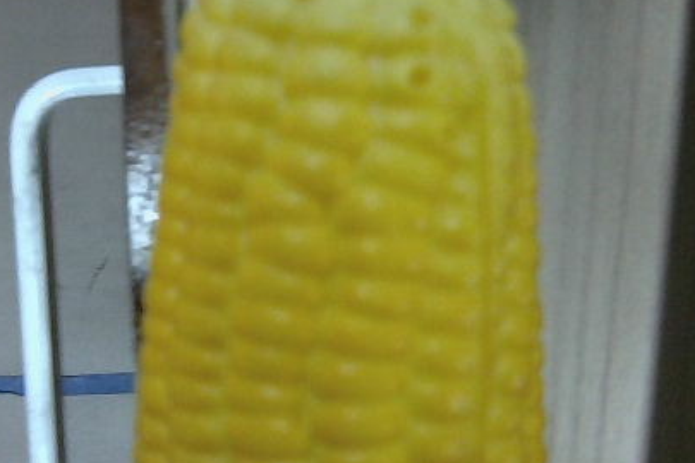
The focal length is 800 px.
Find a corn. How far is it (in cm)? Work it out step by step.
Location: (340, 455)
Endpoints: (162, 210), (534, 210)
Apparent size = 534 - 162 = 372 px
Actual size: about 4.6 cm
Distance from the camera = focal length * actual size / apparent size = 800 * 4.6 / 372 = 9.9 cm
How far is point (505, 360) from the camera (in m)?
0.096
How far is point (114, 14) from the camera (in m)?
0.349
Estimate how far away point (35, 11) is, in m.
0.346
